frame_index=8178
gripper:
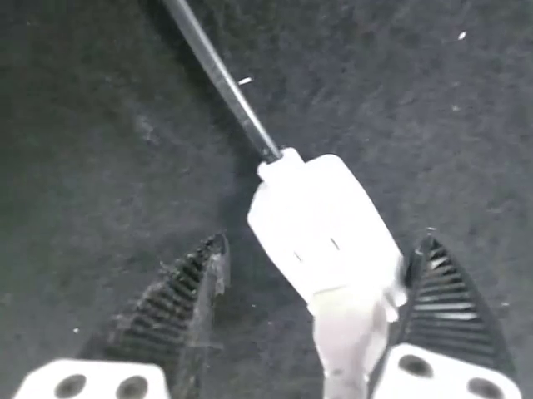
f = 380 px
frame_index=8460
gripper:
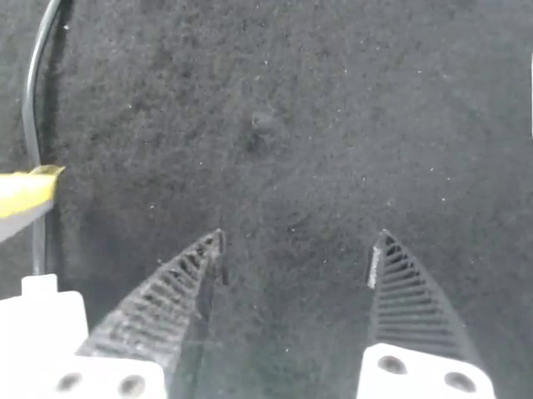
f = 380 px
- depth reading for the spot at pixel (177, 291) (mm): 97
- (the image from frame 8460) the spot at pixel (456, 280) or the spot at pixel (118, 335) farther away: spot at pixel (456, 280)
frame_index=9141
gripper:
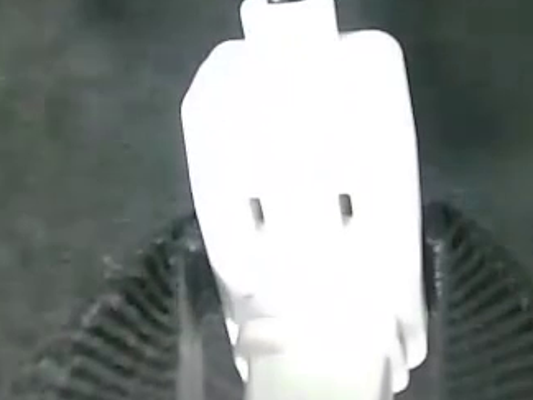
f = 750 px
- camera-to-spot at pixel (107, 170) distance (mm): 161
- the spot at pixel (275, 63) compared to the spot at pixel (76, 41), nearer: spot at pixel (275, 63)
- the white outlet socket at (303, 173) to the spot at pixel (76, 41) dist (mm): 61
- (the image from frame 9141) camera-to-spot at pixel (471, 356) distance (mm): 95
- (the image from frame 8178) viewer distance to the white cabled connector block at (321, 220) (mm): 109
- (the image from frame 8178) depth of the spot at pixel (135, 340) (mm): 83
